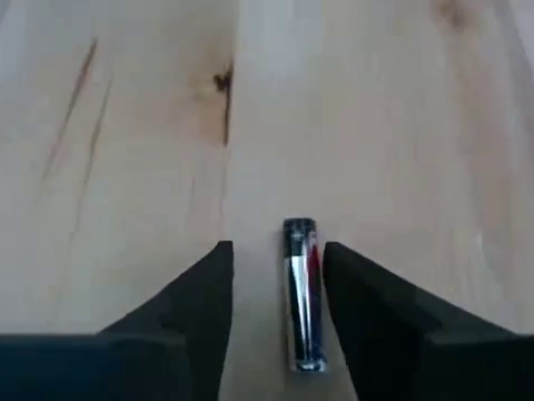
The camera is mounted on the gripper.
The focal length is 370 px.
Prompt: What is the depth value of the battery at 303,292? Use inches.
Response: The battery at 303,292 sits about 3.6 in away.

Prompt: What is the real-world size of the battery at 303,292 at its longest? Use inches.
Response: About 1.5 in, I think.

